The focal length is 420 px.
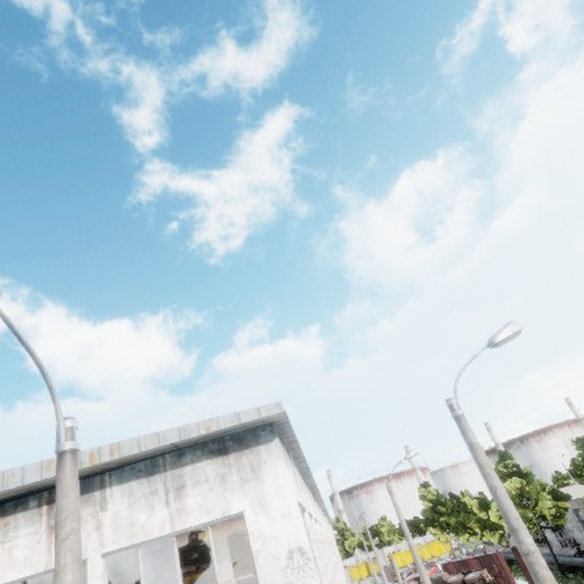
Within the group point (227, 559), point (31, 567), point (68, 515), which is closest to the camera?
point (68, 515)

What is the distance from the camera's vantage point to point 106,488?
1055 centimetres

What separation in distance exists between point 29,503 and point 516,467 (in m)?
38.8

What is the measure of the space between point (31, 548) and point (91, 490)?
1928 millimetres

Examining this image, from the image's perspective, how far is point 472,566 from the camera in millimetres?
35970

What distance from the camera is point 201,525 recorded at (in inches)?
397

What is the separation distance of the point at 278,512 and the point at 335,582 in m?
12.6

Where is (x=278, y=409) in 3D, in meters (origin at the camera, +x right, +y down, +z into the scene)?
(-0.43, 3.09, 10.65)

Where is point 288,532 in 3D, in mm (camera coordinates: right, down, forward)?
(-145, 5744, 9760)

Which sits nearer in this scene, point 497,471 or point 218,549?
point 218,549

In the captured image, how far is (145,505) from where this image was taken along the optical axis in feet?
33.7

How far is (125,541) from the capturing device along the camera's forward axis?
389 inches

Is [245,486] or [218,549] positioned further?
[218,549]

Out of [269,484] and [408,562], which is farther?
[408,562]

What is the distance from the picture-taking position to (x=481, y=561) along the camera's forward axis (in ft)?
117

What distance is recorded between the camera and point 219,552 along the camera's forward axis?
1331 centimetres

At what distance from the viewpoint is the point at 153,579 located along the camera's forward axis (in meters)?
33.9

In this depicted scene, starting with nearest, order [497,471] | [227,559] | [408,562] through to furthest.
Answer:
[227,559], [497,471], [408,562]

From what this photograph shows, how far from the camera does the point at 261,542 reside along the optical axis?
9.68 m

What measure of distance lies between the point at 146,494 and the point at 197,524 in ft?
5.20

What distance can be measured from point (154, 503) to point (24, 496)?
3.98 meters

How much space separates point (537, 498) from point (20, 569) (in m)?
39.8

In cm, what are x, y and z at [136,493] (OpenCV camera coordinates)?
(-414, 535, 1043)
